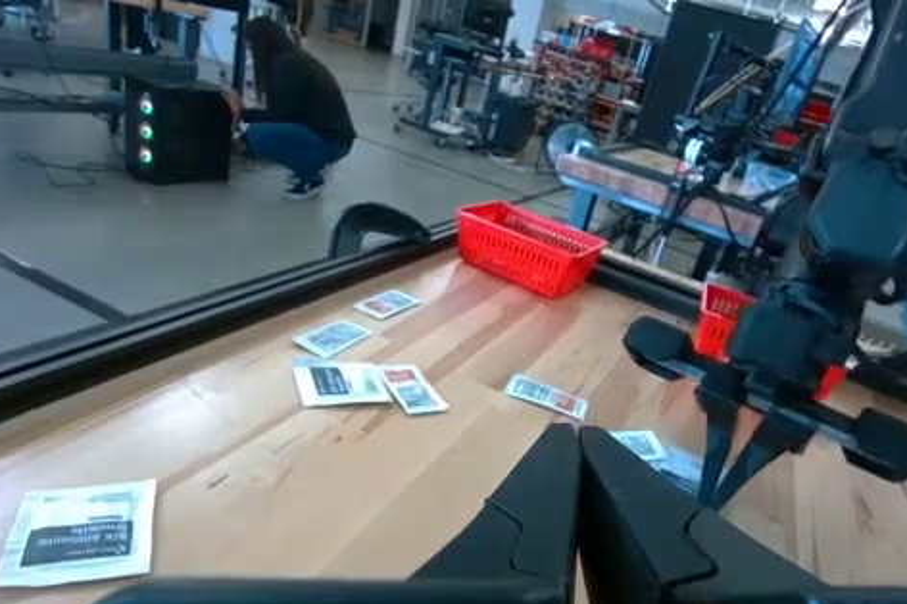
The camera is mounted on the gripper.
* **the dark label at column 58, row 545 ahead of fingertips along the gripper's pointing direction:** 11 cm
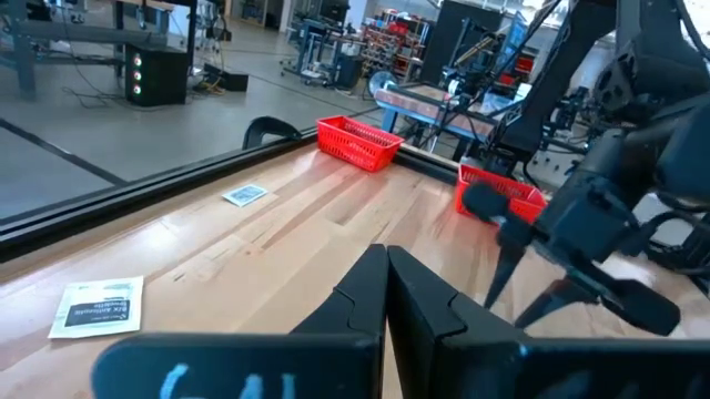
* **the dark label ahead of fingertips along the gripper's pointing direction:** 12 cm
